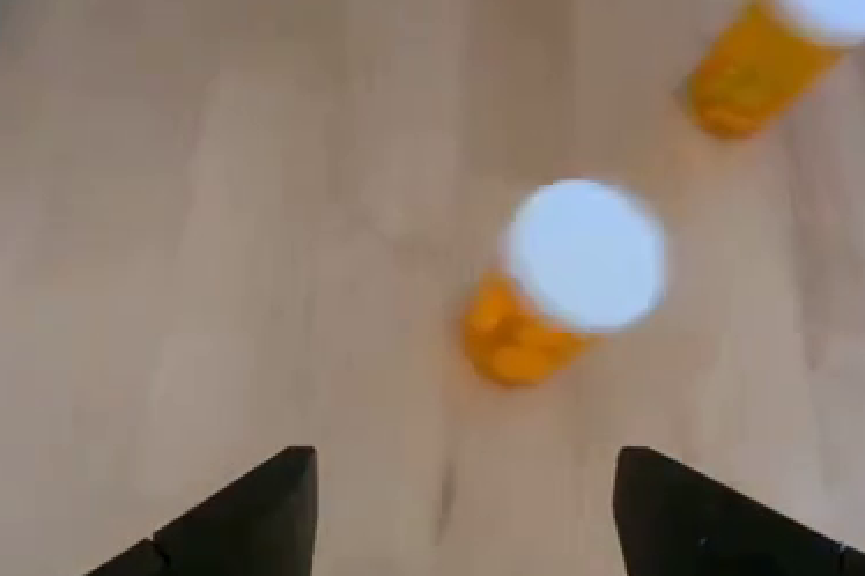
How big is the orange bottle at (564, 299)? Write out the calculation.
Physical span ≈ 7.0 cm
Opposite edges: (520, 385), (621, 190)
Span in pixels = √((621 − 520)² + (385 − 190)²) = 220 px
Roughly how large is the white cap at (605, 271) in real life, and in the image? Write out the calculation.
Physical span ≈ 4.5 cm
Opposite edges: (531, 197), (647, 313)
Span in pixels = √((647 − 531)² + (313 − 197)²) = 164 px
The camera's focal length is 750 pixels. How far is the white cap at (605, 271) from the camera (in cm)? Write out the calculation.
Distance from the camera = focal length × physical span / span in pixels = 750 × 4.5 / 164 = 20.6 cm
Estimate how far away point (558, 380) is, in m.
0.261
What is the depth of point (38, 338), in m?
0.232
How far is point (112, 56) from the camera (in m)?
0.271
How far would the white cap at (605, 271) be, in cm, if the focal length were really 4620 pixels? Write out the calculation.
Distance from the camera = focal length × physical span / span in pixels = 4620 × 4.5 / 164 = 126.8 cm
